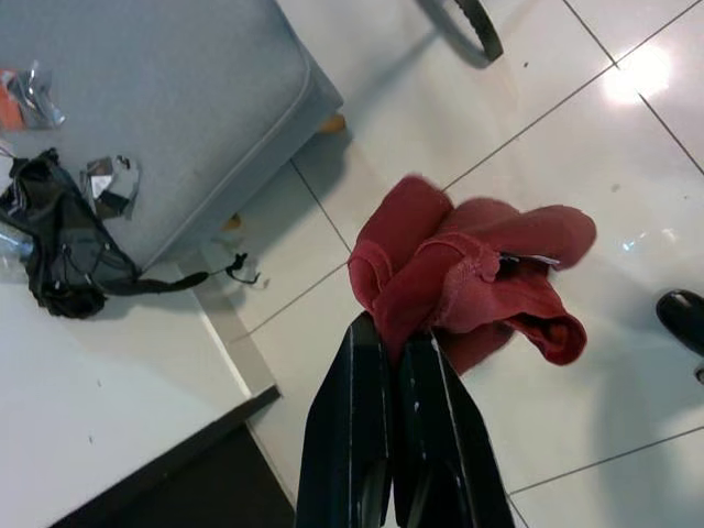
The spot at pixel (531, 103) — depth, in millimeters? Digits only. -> 795
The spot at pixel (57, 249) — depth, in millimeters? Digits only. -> 739
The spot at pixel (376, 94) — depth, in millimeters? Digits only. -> 910
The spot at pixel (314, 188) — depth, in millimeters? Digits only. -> 1005
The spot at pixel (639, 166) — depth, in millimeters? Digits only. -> 742
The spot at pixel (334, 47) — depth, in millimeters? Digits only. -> 937
